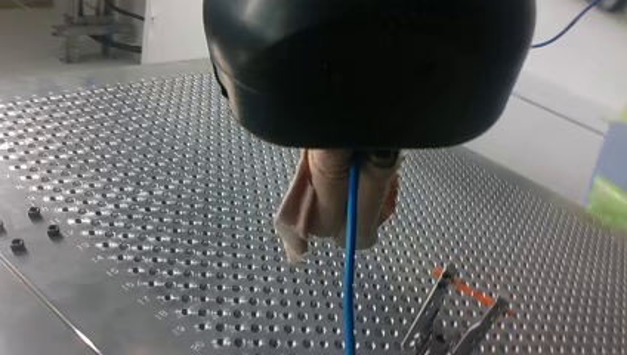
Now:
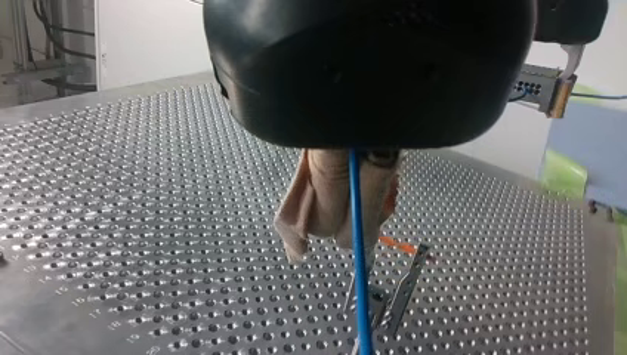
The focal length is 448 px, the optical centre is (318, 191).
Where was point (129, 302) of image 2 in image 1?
[176, 292]
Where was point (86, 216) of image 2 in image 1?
[138, 197]
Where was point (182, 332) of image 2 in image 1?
[225, 329]
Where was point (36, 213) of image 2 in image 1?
[90, 188]
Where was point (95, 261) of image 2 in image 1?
[145, 244]
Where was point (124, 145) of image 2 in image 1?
[177, 125]
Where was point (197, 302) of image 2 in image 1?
[241, 299]
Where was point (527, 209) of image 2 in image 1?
[571, 237]
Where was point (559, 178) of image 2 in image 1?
[606, 207]
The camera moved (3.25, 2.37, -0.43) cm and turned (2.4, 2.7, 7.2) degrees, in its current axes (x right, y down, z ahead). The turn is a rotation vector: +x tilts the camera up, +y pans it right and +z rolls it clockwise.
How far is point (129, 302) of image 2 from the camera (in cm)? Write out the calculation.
Match in image 1: (176, 292)
Lens distortion: small
Without the rotation = (176, 292) rotated by (-2.4, -2.7, -7.2) degrees = (166, 333)
Shift in x = 166 - 129 = 37 px
Pixels from centre = 166 - 318 = -152 px
Depth = (focal length * move right - pixels from centre * move ahead) / shift = (448 * 3.25 - (-152) * (-0.43)) / 37 = (1456 - 65.36) / 37 = 1390.64 / 37 = 37.6 cm
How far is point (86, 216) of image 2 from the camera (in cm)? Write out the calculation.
Match in image 1: (138, 197)
Lens distortion: small
Without the rotation = (138, 197) rotated by (-2.4, -2.7, -7.2) degrees = (116, 240)
Shift in x = 116 - 86 = 30 px
Pixels from centre = 116 - 318 = -202 px
Depth = (focal length * move right - pixels from centre * move ahead) / shift = (448 * 3.25 - (-202) * (-0.43)) / 30 = (1456 - 86.86) / 30 = 1369.14 / 30 = 45.6 cm
